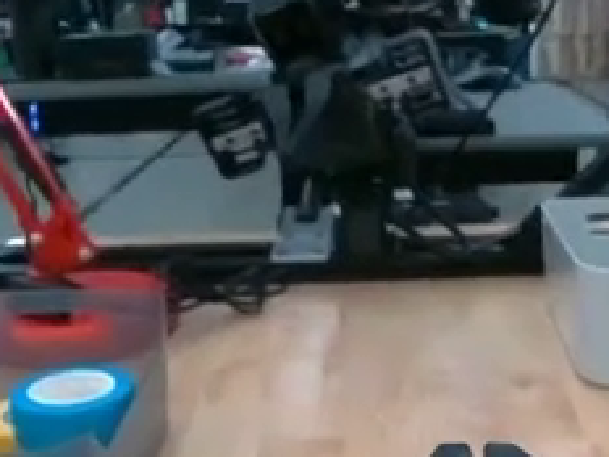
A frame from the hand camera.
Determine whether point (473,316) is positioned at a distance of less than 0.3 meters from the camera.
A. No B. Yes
A
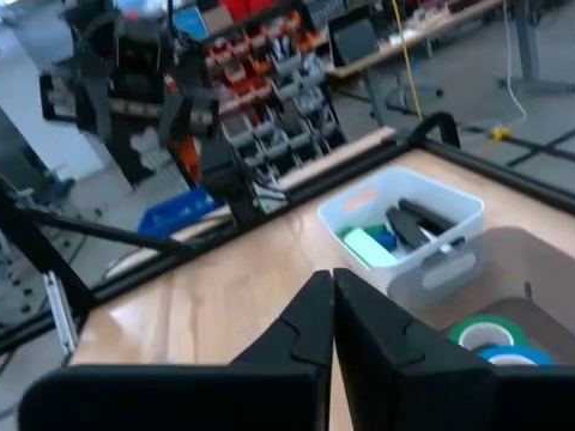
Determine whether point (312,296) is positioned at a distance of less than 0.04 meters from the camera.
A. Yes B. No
B
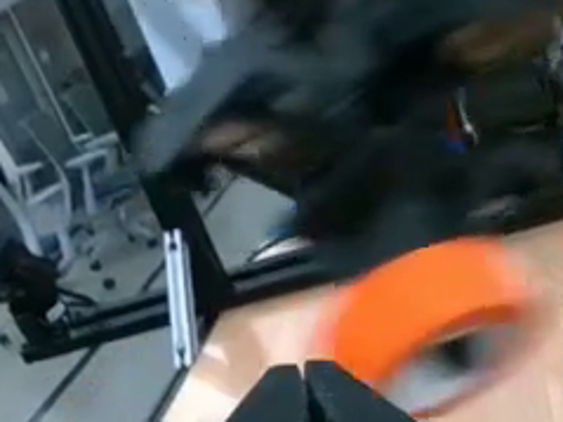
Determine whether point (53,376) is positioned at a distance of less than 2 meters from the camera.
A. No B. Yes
A
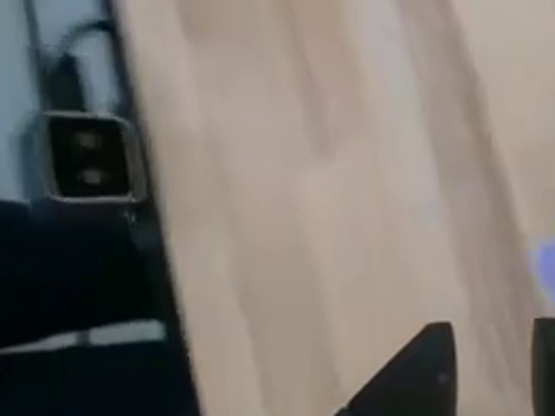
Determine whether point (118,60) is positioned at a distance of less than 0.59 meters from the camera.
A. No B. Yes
B
